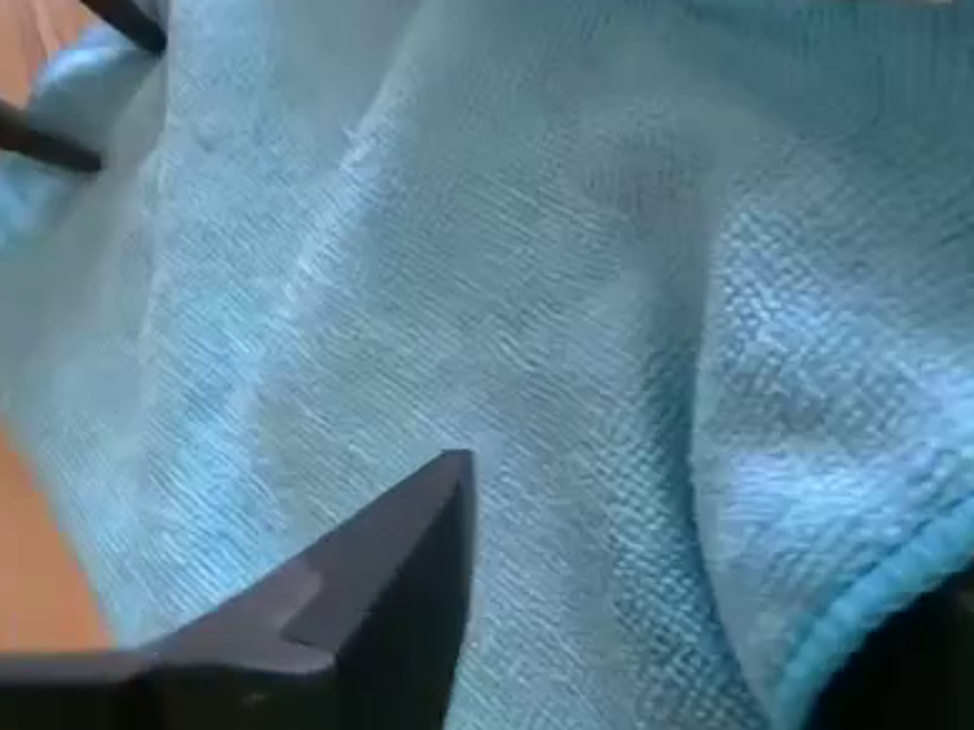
Estimate the distance from the fingertips to the blue cloth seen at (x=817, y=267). A rough figure will do. 37 millimeters
